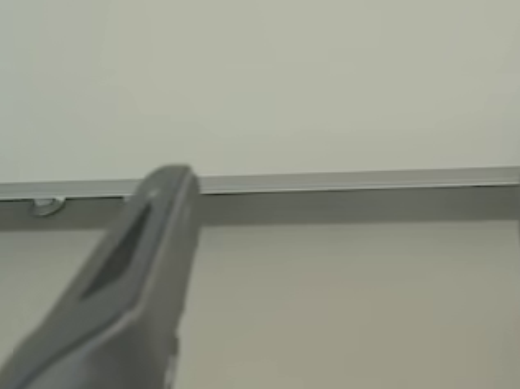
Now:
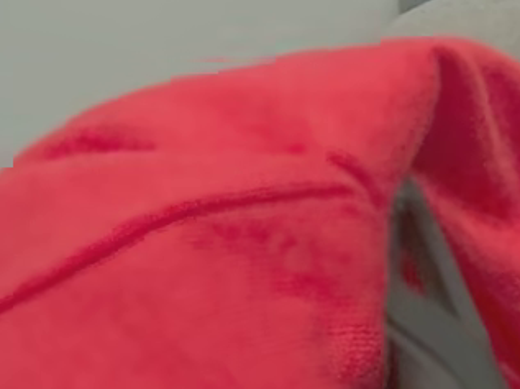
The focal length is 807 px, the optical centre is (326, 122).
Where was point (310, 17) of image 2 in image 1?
out of view
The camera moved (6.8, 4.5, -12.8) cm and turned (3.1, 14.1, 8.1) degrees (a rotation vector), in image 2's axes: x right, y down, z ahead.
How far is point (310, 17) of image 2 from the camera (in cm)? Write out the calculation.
In image 1: out of view, so can't triangulate
Estimated depth ≈ 76.3 cm
